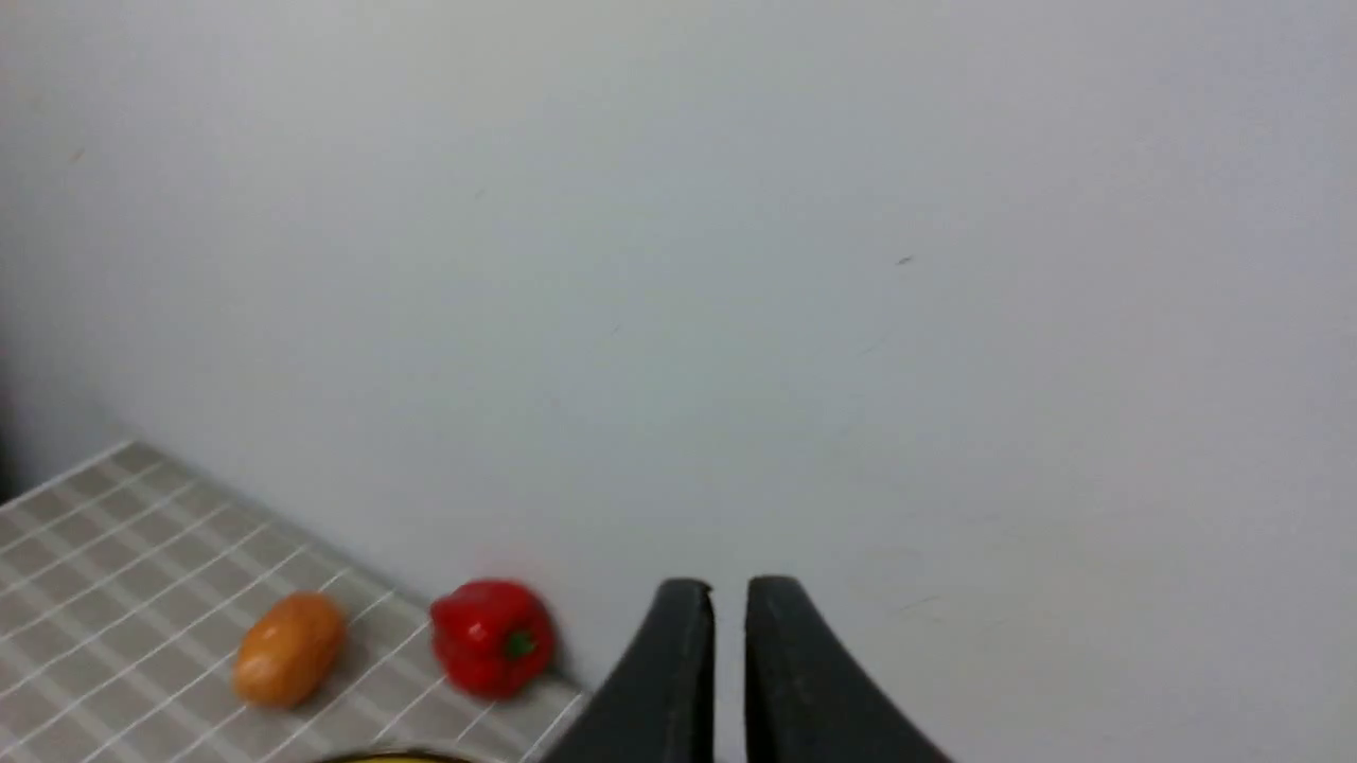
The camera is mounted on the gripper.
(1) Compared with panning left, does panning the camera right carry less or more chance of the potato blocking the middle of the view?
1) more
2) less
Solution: 2
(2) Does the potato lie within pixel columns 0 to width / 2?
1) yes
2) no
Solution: 1
